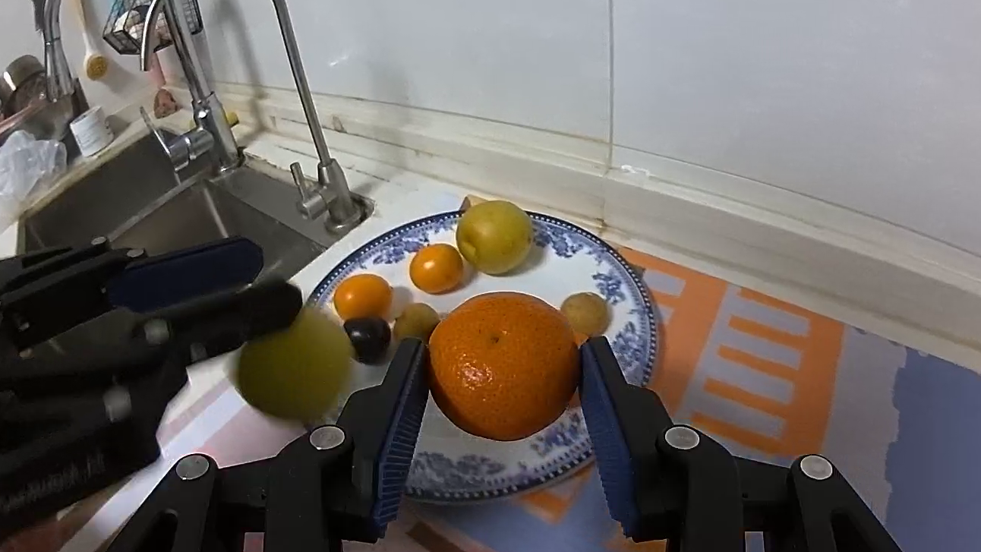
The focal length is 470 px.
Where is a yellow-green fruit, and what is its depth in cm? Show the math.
Position in the image: (494, 237)
Endpoints: (455, 238), (534, 238)
Size in the image = 534 - 455 = 79 px
True size ≈ 5.1 cm
Depth = focal length × true size / size in the image = 470 × 5.1 / 79 = 30.3 cm
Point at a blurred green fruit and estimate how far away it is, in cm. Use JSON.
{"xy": [295, 362], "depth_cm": 12.3}
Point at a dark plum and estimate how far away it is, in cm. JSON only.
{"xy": [369, 337], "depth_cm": 25.0}
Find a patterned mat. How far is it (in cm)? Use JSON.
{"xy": [876, 423], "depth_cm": 17.9}
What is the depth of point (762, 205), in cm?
27.3
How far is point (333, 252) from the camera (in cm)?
35.4
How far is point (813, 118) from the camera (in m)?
0.225
